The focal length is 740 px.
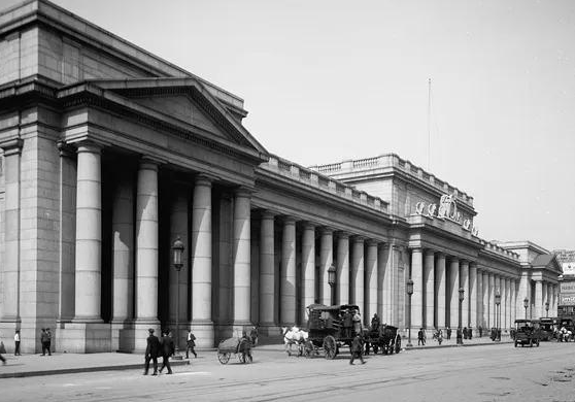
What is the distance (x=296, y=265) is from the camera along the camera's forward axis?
65.3 meters

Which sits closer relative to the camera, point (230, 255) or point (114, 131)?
point (114, 131)

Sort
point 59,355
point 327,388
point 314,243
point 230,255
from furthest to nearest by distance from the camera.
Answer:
point 314,243 > point 230,255 > point 59,355 > point 327,388

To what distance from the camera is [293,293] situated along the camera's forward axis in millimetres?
57298

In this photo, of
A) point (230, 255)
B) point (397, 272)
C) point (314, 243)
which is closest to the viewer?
point (230, 255)

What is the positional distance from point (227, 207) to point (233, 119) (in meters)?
6.11

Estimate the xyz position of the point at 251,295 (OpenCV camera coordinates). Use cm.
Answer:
(-275, 729, 5726)

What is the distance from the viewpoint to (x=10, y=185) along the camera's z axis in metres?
34.8

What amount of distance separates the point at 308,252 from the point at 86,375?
3653 cm

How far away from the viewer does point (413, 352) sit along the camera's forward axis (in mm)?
48766

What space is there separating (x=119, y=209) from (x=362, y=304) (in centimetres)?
3629

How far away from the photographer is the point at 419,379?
2507 cm

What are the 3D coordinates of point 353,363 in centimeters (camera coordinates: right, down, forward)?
(309, 755, 3446)

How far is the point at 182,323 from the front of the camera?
1717 inches

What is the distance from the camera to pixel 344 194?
67.3 m

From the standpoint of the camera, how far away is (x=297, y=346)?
48.2m

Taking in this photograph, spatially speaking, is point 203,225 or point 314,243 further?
point 314,243

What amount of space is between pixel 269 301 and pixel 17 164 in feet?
75.4

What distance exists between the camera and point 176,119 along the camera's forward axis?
39536mm

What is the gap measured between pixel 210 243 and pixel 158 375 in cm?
1780

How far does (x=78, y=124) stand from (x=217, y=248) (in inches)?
582

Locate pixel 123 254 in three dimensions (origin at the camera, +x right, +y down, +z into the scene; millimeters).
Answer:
(-8446, 2727, 38082)

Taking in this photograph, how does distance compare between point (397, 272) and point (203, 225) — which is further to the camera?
point (397, 272)
